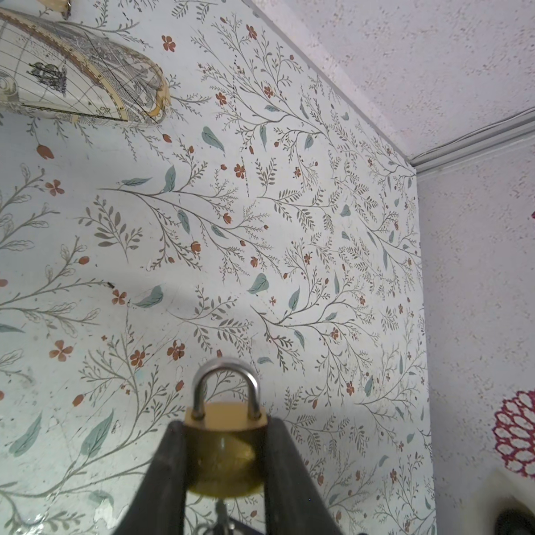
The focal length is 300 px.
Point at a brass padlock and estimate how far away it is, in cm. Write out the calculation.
Location: (224, 428)
Endpoints: (185, 428), (266, 428)
Apparent size = 266 - 185 = 81 px
Physical size ≈ 2.3 cm
Distance = focal length × physical size / apparent size = 300 × 2.3 / 81 = 8.5 cm
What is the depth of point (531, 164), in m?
0.56
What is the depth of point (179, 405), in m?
0.27
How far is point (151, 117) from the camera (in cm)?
25.7
